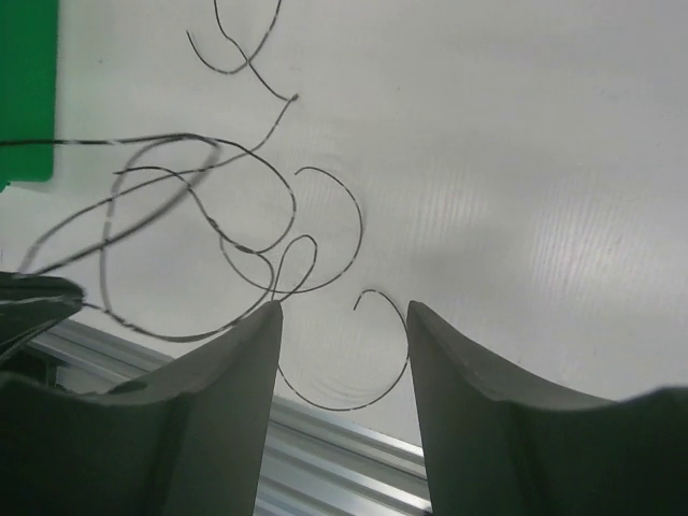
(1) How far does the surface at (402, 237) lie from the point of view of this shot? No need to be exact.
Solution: I'd estimate 0.31m.
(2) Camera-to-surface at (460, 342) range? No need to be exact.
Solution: Estimated at 0.10m.
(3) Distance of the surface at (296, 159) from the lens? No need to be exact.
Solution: Approximately 0.33m.
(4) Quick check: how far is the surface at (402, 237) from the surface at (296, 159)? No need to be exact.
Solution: Just about 0.10m.
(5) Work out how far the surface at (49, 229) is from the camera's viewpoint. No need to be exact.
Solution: Estimated at 0.44m.
